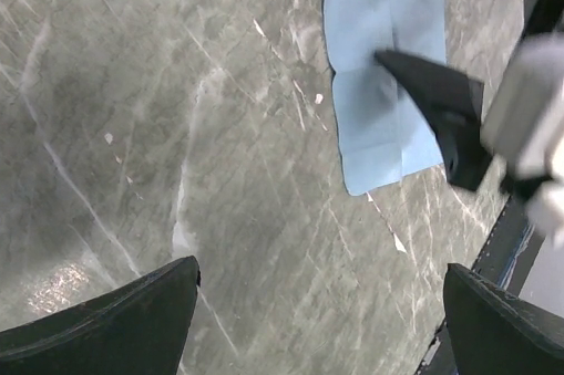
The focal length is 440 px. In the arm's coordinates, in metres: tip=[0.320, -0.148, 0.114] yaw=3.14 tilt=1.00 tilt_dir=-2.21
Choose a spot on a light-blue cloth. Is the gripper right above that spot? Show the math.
Light-blue cloth: pixel (386, 137)
Where the gripper would land: (187, 232)
Gap right in the picture ≈ 0.155 m
Gap up in the picture ≈ 0.055 m
Picture right, in the arm's axes = (cos(yaw), sin(yaw)) = (cos(3.14), sin(3.14)) = (-1.000, 0.002)
Picture up, in the arm's axes = (-sin(yaw), cos(yaw)) = (-0.002, -1.000)
Move = gap right · picture right + gap up · picture up = 0.155 · (-1.000, 0.002) + 0.055 · (-0.002, -1.000) = (-0.155, -0.055) m
Target = tip + move = (0.320, -0.148) + (-0.155, -0.055) = (0.165, -0.203) m
Distance to move = √((-0.155)² + (-0.055)²) = 0.164 m
Lined up (within 0.02 m)? 0.164 ≥ 0.02, so no
